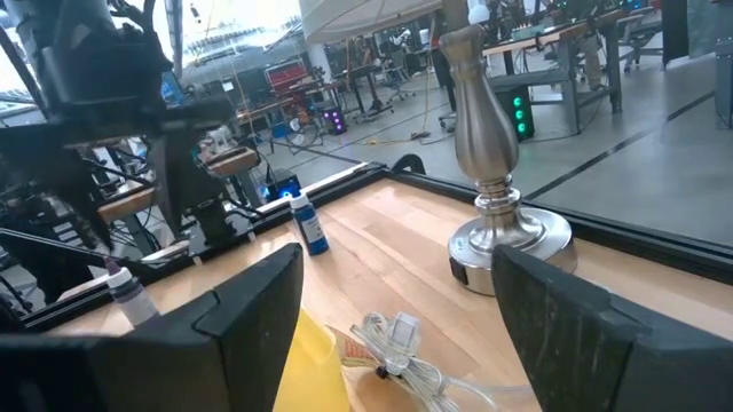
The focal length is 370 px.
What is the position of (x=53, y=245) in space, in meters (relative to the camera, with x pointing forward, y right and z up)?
(0.625, -0.535, -0.067)

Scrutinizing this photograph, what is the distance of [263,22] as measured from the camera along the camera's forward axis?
13.194 ft

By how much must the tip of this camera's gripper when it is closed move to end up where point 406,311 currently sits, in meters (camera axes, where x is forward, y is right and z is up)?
(0.287, 0.031, -0.094)

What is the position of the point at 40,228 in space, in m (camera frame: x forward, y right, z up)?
(1.628, -1.450, -0.097)

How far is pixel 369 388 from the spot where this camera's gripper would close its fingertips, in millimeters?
245

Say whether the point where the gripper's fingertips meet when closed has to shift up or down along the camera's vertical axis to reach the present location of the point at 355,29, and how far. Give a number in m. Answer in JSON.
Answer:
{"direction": "up", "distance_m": 0.166}

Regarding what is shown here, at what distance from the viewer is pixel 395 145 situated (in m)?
3.55

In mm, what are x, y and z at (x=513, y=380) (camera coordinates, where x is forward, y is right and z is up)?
(283, 112, -134)

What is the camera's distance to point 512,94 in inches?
119.42

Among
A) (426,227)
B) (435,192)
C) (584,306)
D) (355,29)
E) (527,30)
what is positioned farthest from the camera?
(527,30)

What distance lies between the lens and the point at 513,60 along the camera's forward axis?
3412mm

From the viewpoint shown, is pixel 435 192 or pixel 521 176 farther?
pixel 521 176

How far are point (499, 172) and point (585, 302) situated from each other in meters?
0.32

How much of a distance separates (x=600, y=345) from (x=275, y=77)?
449.4 cm

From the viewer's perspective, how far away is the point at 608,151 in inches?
95.59

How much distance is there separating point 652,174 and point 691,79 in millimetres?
2084

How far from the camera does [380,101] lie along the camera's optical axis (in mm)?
4636

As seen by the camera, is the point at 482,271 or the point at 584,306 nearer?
the point at 584,306

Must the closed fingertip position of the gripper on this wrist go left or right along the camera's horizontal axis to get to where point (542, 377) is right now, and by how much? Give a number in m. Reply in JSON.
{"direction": "right", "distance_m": 0.029}

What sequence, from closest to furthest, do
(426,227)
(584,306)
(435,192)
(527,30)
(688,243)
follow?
(584,306) → (688,243) → (426,227) → (435,192) → (527,30)

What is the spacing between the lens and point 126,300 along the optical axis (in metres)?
0.49

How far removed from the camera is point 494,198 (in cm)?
38.9

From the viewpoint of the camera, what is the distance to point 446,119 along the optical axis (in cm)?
380.9

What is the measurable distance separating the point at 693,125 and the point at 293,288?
10.580 feet

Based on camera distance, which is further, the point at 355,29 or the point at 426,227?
the point at 426,227

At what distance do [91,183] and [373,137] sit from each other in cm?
374.4

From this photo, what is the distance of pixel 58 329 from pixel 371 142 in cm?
335.9
